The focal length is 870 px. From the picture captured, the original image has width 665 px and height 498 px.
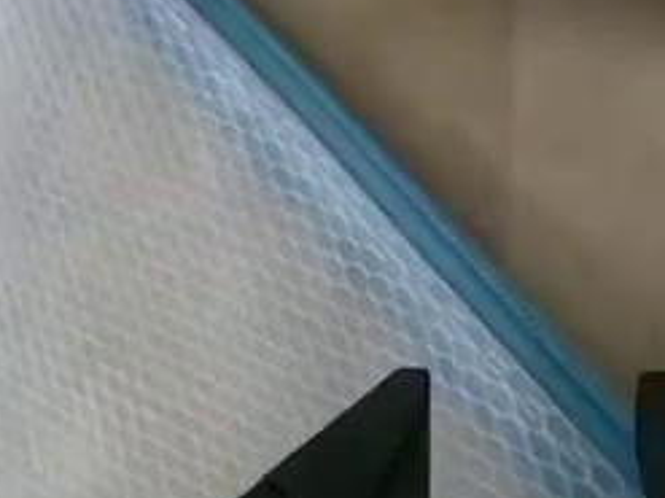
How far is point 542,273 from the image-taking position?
13.2cm

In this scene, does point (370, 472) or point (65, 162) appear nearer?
point (370, 472)

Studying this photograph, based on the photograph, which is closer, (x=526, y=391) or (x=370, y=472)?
(x=370, y=472)

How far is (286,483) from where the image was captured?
0.073 metres

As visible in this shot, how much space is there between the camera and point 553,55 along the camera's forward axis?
136 mm

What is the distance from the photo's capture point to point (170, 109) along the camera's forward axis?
6.46 inches

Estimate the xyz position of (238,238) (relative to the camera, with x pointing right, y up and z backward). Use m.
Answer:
(-0.015, 0.002, -0.154)

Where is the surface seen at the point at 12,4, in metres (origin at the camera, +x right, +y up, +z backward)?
(-0.062, 0.048, -0.183)

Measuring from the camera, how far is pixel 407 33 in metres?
0.147

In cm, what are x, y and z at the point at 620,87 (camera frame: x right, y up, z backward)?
(4.5, 2.5, -13.1)

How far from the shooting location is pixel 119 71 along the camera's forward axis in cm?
17.0

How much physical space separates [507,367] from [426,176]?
0.113 ft

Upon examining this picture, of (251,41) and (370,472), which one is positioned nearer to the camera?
(370,472)

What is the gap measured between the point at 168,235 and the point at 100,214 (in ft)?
0.050

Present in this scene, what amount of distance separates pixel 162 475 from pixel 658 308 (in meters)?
0.087

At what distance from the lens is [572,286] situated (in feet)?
0.425

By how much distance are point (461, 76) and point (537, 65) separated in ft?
0.041

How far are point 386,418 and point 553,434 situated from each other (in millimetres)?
48

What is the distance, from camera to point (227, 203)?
6.14 inches

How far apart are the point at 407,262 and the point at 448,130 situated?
2.3 centimetres

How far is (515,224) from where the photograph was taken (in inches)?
5.30
